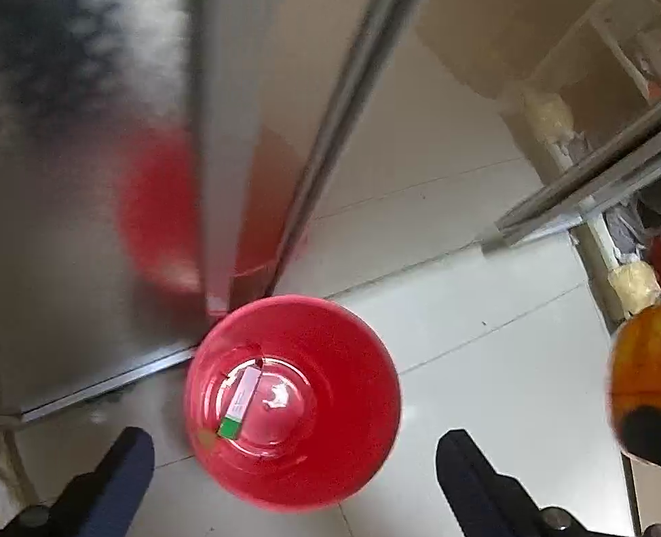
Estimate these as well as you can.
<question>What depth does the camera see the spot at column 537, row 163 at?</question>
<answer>~16.2 inches</answer>
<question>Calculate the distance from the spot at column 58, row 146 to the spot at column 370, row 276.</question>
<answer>~22.1 inches</answer>
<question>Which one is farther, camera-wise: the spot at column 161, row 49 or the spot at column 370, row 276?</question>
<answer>the spot at column 370, row 276</answer>
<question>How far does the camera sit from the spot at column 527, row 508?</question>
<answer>~2.8 inches</answer>
